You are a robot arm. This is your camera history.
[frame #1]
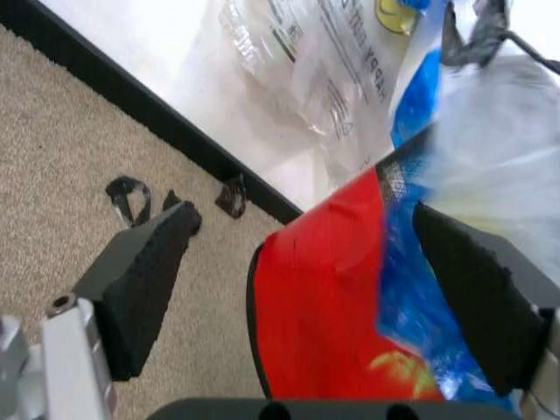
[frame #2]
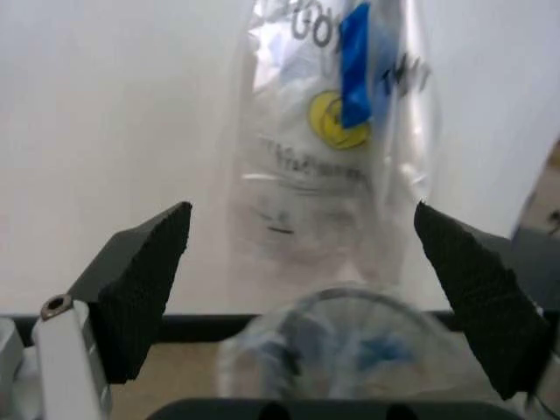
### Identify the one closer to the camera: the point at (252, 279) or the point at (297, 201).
The point at (297, 201)

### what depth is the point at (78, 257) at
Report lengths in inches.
17.8 in

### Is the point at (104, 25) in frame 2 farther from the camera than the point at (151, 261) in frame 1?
Yes

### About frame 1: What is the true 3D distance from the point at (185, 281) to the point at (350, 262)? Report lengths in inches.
10.7 in

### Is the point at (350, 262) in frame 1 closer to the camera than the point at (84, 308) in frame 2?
No

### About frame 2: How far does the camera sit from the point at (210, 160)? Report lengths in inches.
17.6 in

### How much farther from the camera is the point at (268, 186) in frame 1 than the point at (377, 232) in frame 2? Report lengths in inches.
5.7 in

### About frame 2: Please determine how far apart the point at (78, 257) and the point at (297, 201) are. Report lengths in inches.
14.0 in

